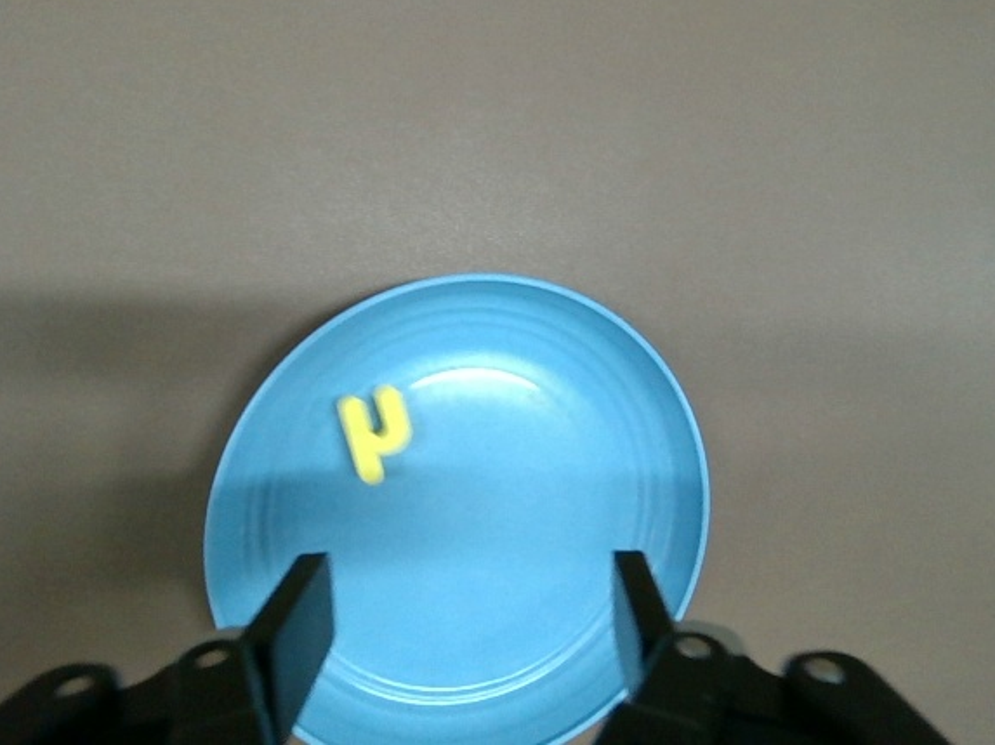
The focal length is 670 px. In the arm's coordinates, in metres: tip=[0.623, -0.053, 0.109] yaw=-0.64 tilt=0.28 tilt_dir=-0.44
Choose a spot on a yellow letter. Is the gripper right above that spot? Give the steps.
Yellow letter: at (375, 436)
Going straight down, the gripper lands at: (412, 464)
Error right in the picture ~ -0.015 m
Error up in the picture ~ 0.014 m
Picture right, in the arm's axes = (cos(yaw), sin(yaw)) = (cos(-0.64), sin(-0.64)) = (0.802, -0.597)
Picture up, in the arm's axes = (-sin(yaw), cos(yaw)) = (0.597, 0.802)
Move = error right * picture right + error up * picture up = -0.015 * (0.802, -0.597) + 0.014 * (0.597, 0.802) = (-0.004, 0.020) m
New position = tip + move = (0.623, -0.053) + (-0.004, 0.020) = (0.619, -0.033) m
Length of the move = sqrt((-0.004)**2 + 0.020**2) = 0.02040 m
Lined up (within 0.02 m)? 0.02040 >= 0.02, so no
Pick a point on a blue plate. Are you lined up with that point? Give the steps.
Blue plate: at (530, 485)
Going straight down, the gripper lands at: (412, 464)
Error right in the picture ~ 0.049 m
Error up in the picture ~ -0.014 m
Picture right, in the arm's axes = (cos(yaw), sin(yaw)) = (cos(-0.64), sin(-0.64)) = (0.802, -0.597)
Picture up, in the arm's axes = (-sin(yaw), cos(yaw)) = (0.597, 0.802)
Move = error right * picture right + error up * picture up = 0.049 * (0.802, -0.597) + (-0.014) * (0.597, 0.802) = (0.031, -0.040) m
New position = tip + move = (0.623, -0.053) + (0.031, -0.040) = (0.654, -0.093) m
Length of the move = sqrt(0.031**2 + (-0.040)**2) = 0.051 m
Lined up (within 0.02 m)? 0.051 >= 0.02, so no
